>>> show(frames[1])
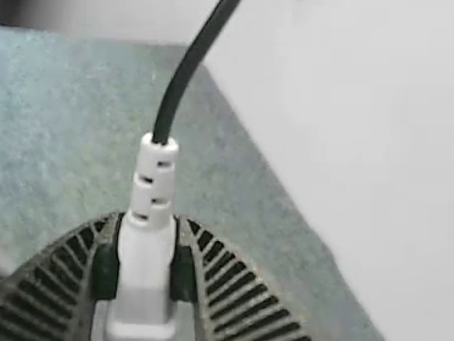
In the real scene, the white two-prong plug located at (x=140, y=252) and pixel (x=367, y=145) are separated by 53.5 centimetres, point to point.
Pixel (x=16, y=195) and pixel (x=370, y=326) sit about 38.2 centimetres from each other.
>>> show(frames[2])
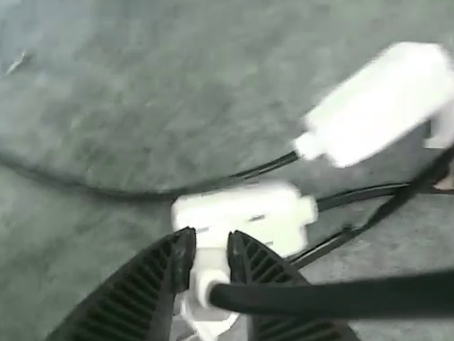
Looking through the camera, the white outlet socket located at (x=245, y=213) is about 15.5 centimetres away.
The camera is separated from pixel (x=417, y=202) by 17.4 centimetres.
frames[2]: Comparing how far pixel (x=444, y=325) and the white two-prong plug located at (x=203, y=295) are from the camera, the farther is pixel (x=444, y=325).
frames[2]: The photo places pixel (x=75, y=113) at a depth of 16.4 centimetres.
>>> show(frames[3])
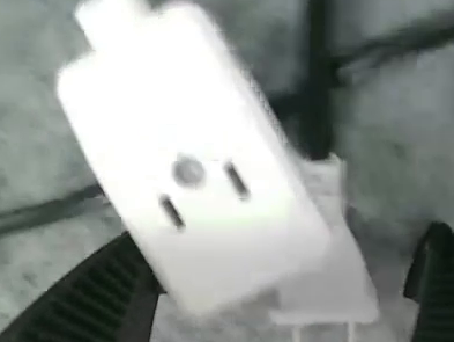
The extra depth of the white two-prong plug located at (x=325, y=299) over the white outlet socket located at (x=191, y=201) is 2.6 centimetres.
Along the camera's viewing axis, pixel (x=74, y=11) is 10.1 centimetres out.
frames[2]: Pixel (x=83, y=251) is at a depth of 17.7 centimetres.
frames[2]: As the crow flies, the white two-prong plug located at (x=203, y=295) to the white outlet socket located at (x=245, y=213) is 5.1 centimetres.
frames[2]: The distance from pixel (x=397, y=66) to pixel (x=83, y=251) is 14.6 centimetres.
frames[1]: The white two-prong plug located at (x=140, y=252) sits 11.0 centimetres from the camera.
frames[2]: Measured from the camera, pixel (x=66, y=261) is 17.8 centimetres away.
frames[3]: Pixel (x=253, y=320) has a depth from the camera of 13.8 centimetres.
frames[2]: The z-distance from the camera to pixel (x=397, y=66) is 14.2 centimetres.
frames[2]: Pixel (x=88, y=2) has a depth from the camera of 15.5 centimetres.
